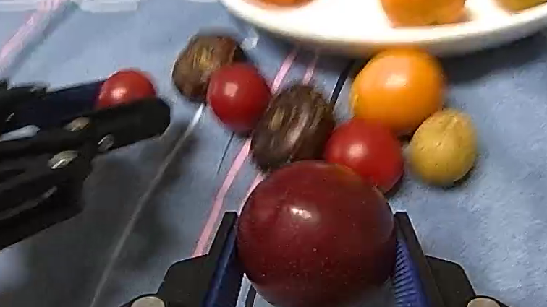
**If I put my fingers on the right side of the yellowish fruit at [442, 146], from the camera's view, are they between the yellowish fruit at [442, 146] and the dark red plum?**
No.

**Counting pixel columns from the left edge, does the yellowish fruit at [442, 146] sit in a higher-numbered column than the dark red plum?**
Yes.

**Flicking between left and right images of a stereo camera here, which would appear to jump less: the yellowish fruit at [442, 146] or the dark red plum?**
The yellowish fruit.

